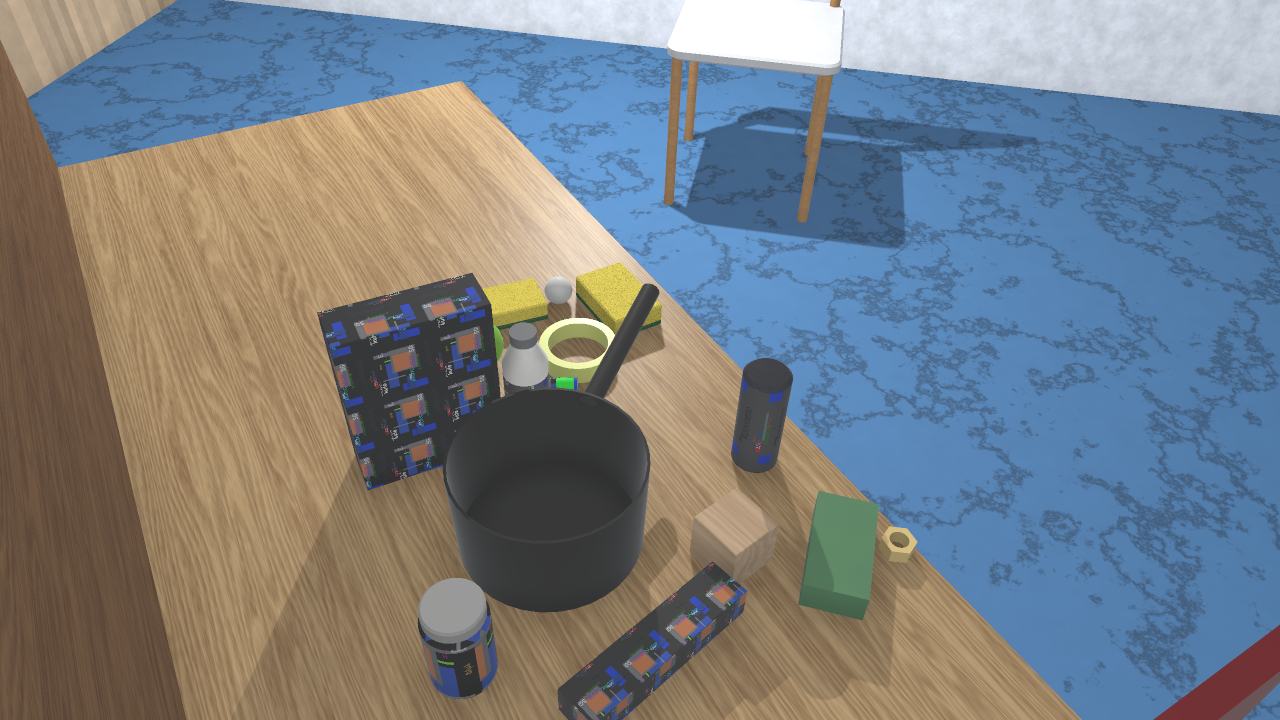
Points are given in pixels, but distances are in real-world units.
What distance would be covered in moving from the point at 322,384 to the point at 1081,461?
1.546m

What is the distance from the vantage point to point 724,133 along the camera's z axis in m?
2.911

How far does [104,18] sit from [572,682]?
339.0cm

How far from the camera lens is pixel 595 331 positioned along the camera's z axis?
1176mm

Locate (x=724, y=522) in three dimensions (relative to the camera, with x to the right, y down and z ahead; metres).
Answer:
(0.084, 0.161, 0.899)

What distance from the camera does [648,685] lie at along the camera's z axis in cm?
81.0

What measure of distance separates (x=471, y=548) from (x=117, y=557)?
29.5cm

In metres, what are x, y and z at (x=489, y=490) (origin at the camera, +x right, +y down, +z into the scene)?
(-0.164, 0.142, 0.992)

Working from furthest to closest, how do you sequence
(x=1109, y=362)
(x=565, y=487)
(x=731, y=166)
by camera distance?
(x=731, y=166)
(x=1109, y=362)
(x=565, y=487)

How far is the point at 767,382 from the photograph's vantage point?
37.12 inches

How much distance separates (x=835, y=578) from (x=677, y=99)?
1740 mm

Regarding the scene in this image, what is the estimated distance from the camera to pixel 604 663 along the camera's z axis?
0.806 meters

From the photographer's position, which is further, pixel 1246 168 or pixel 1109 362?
pixel 1246 168

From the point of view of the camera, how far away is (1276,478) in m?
1.887

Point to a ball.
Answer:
[558, 290]

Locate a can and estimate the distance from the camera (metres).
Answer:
(761, 414), 0.960 metres

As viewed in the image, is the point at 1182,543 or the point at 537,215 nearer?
the point at 537,215

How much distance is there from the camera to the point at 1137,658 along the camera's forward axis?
61.76 inches

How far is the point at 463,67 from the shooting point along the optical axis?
3.210 m
